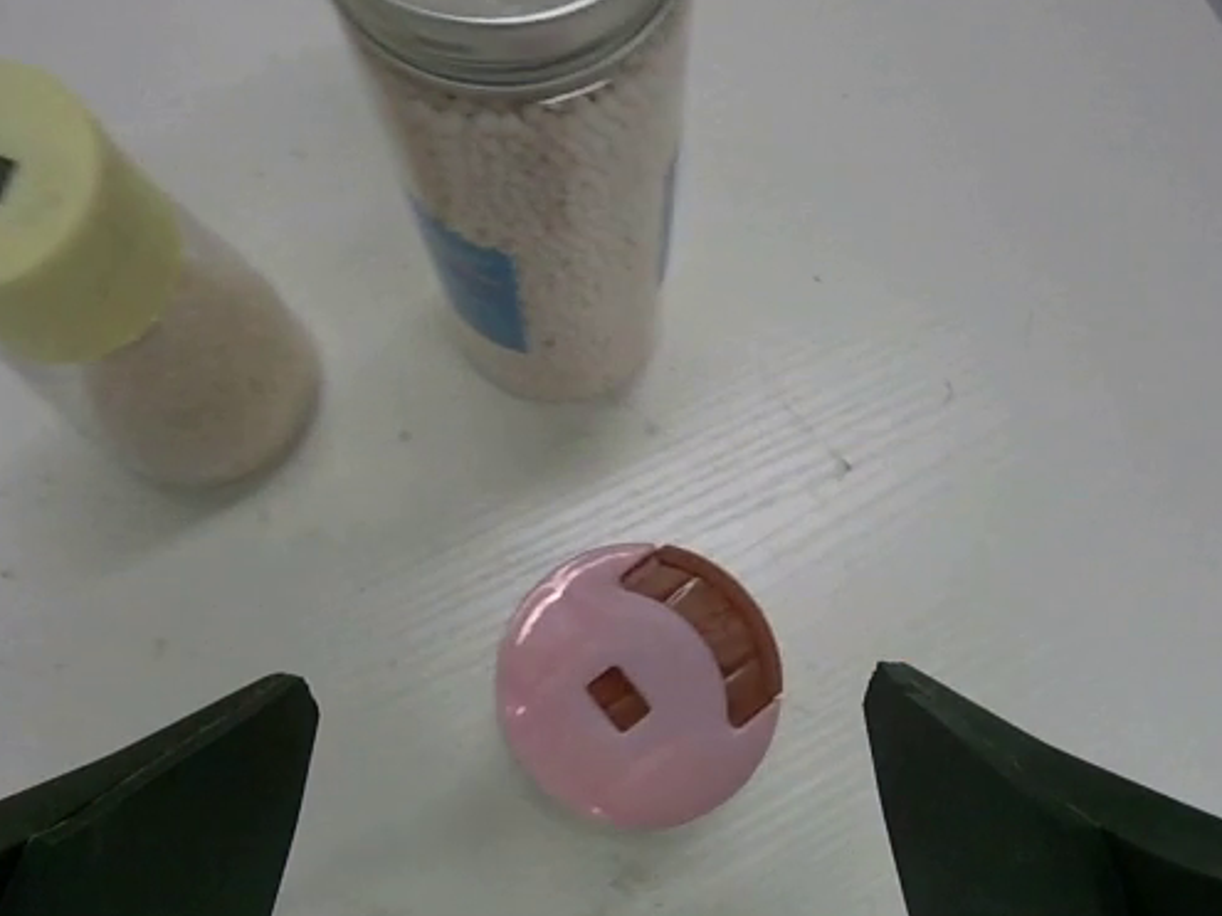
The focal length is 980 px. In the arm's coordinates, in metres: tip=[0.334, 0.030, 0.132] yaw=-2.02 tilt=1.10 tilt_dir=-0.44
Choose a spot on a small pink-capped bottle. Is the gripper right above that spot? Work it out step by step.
Small pink-capped bottle: at (643, 687)
Where the gripper would land: (589, 696)
Error right in the image ≈ 0.009 m
Error up in the image ≈ 0.001 m
Image right, in the arm's axes = (cos(yaw), sin(yaw)) = (cos(-2.02), sin(-2.02)) = (-0.434, -0.901)
Image up, in the arm's axes = (-sin(yaw), cos(yaw)) = (0.901, -0.434)
Move = error right × image right + error up × image up = 0.009 × (-0.434, -0.901) + 0.001 × (0.901, -0.434) = (-0.003, -0.009) m
Target = tip + move = (0.334, 0.030) + (-0.003, -0.009) = (0.331, 0.021) m
Length of the move = √((-0.003)² + (-0.009)²) = 0.009 m
Lined up (within 0.02 m)? 0.009 < 0.02, so yes
